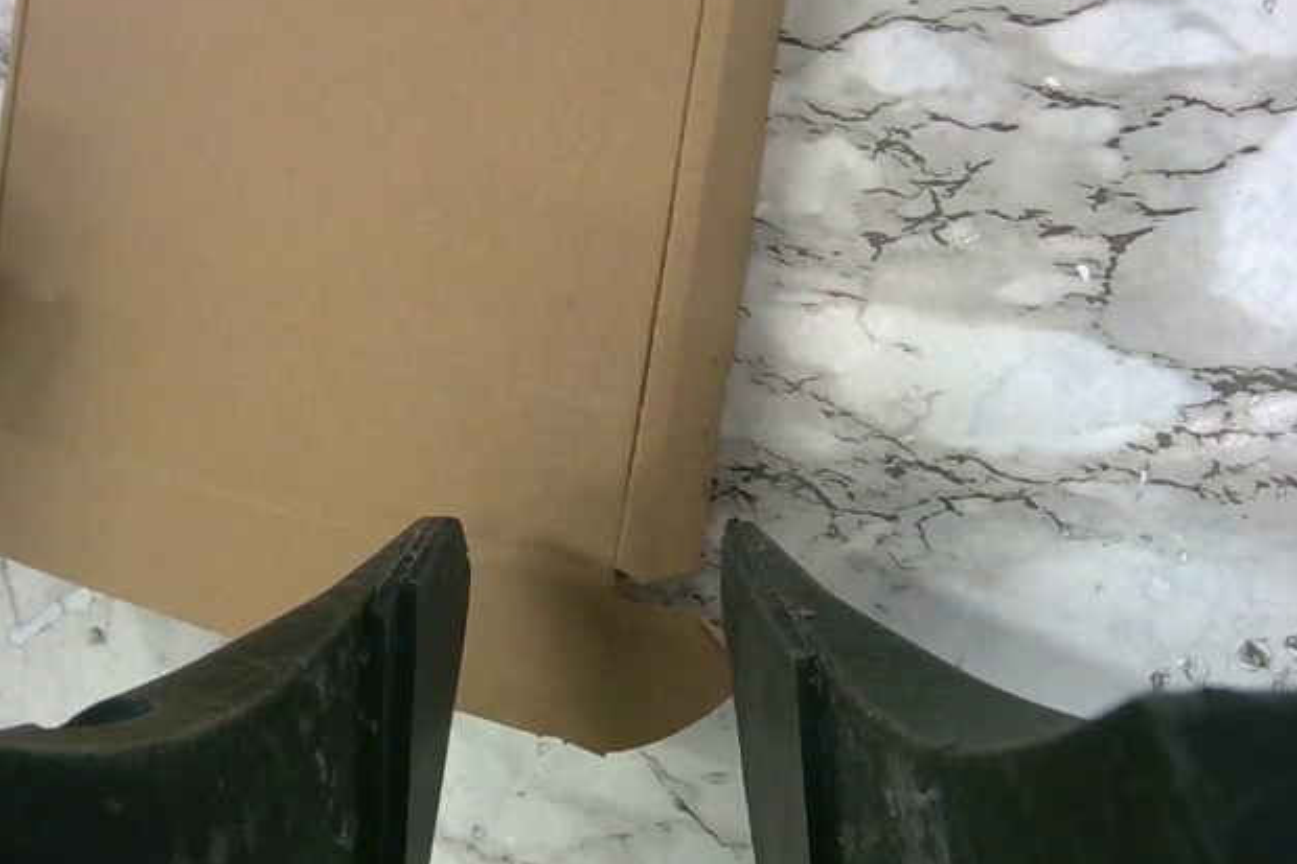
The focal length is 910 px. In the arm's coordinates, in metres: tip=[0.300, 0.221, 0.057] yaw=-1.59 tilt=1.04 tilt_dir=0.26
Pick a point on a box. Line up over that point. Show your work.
Box: at (385, 130)
Spot straight below the gripper: (618, 537)
Gap right in the picture ≈ -0.049 m
Gap up in the picture ≈ 0.081 m
Picture right, in the arm's axes = (cos(yaw), sin(yaw)) = (cos(-1.59), sin(-1.59)) = (-0.019, -1.000)
Picture up, in the arm's axes = (-sin(yaw), cos(yaw)) = (1.000, -0.019)
Move = gap right * picture right + gap up * picture up = -0.049 * (-0.019, -1.000) + 0.081 * (1.000, -0.019) = (0.082, 0.047) m
New position = tip + move = (0.300, 0.221) + (0.082, 0.047) = (0.382, 0.268) m
Distance to move = sqrt(0.082^2 + 0.047^2) = 0.095 m
Lined up before the move (within 0.02 m)? 0.095 >= 0.02, so no
